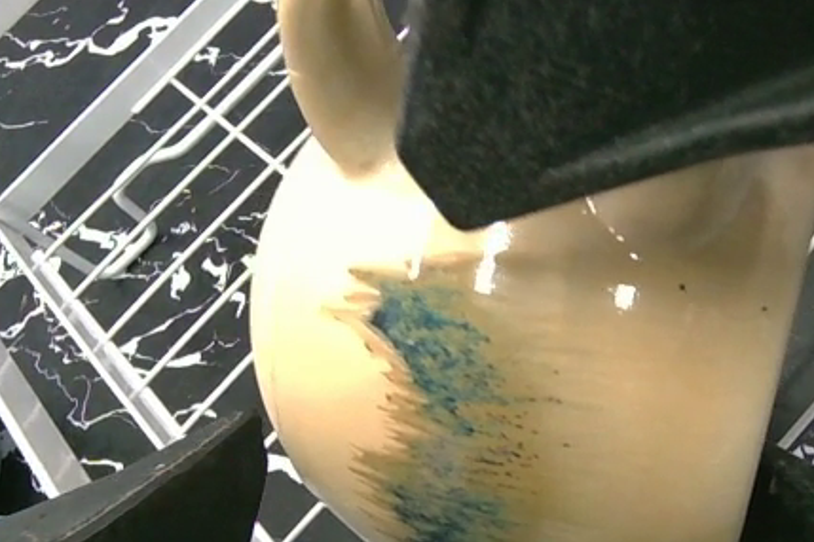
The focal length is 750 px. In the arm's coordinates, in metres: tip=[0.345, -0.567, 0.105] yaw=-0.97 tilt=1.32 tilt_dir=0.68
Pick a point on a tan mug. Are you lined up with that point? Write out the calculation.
Tan mug: pixel (526, 402)
Going straight down, the gripper lands at: (480, 440)
Error right in the image ~ 0.024 m
Error up in the image ~ -0.014 m, ignoring height (the point only appears above the landing spot because of the viewpoint)
Image right, in the arm's axes = (cos(yaw), sin(yaw)) = (cos(-0.97), sin(-0.97)) = (0.565, -0.825)
Image up, in the arm's axes = (-sin(yaw), cos(yaw)) = (0.825, 0.565)
Move = error right * image right + error up * image up = 0.024 * (0.565, -0.825) + (-0.014) * (0.825, 0.565) = (0.002, -0.028) m
Goal = tip + move = (0.345, -0.567) + (0.002, -0.028) = (0.347, -0.595) m
Length of the move = sqrt(0.002**2 + (-0.028)**2) = 0.028 m
Lined up (within 0.02 m)? 0.028 >= 0.02, so no
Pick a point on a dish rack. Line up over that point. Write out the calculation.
Dish rack: pixel (37, 245)
Going straight down, the gripper lands at: (480, 440)
Error right in the image ~ -0.201 m
Error up in the image ~ 0.111 m
Image right, in the arm's axes = (cos(yaw), sin(yaw)) = (cos(-0.97), sin(-0.97)) = (0.565, -0.825)
Image up, in the arm's axes = (-sin(yaw), cos(yaw)) = (0.825, 0.565)
Move = error right * image right + error up * image up = -0.201 * (0.565, -0.825) + 0.111 * (0.825, 0.565) = (-0.022, 0.229) m
Goal = tip + move = (0.345, -0.567) + (-0.022, 0.229) = (0.323, -0.338) m
Length of the move = sqrt((-0.022)**2 + 0.229**2) = 0.230 m
Lined up before moving (within 0.02 m)? 0.230 >= 0.02, so no
